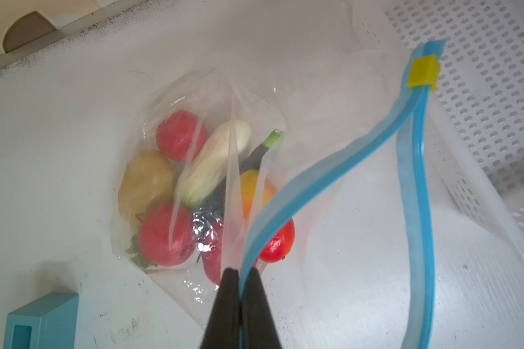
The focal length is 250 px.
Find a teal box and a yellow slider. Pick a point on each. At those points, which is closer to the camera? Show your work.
Teal box: pixel (40, 328), depth ≈ 27.5 cm
Yellow slider: pixel (423, 71), depth ≈ 11.0 cm
Depths: 11.0 < 27.5
Closer: yellow slider
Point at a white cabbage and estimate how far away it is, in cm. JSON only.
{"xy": [218, 160], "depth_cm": 28.1}
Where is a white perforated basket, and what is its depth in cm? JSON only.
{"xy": [503, 34], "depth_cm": 31.7}
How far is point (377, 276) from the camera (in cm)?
29.9
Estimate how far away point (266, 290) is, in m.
0.309
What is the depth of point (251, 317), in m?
0.069
